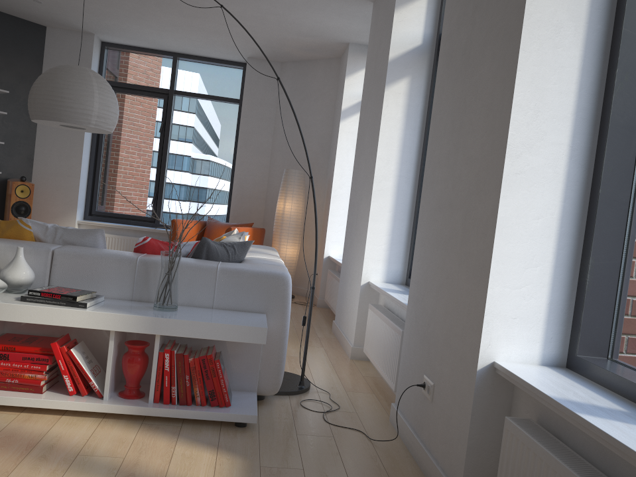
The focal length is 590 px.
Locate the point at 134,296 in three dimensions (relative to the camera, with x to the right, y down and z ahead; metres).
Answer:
(-0.95, 0.30, 3.04)

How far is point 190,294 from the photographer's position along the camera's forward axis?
121 inches

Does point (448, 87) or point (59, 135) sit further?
point (59, 135)

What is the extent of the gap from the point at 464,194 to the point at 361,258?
6.91 ft

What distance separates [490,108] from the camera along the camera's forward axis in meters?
2.29

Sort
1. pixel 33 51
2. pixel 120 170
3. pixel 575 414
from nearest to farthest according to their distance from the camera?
pixel 575 414, pixel 33 51, pixel 120 170

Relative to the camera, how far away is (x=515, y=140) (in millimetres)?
2097

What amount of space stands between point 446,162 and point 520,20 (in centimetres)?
78

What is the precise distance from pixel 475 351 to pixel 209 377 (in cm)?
129

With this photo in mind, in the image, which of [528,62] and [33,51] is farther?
[33,51]

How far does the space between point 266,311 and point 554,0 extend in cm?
195

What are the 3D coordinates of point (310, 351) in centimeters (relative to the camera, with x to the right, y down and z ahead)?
(-6, 87, 453)

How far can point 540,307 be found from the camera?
7.03 feet

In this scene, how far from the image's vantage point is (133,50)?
796 cm

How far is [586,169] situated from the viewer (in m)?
2.13

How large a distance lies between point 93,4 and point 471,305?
5.78m

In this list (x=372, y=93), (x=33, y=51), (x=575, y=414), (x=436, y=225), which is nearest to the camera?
(x=575, y=414)

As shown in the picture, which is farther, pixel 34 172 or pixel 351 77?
pixel 34 172

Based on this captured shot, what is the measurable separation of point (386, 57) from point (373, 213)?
3.85 feet

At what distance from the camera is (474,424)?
2137 mm

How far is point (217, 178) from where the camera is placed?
830 centimetres

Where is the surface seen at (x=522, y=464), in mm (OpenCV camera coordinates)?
(632, 698, 1804)

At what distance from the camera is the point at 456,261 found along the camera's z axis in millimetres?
2463
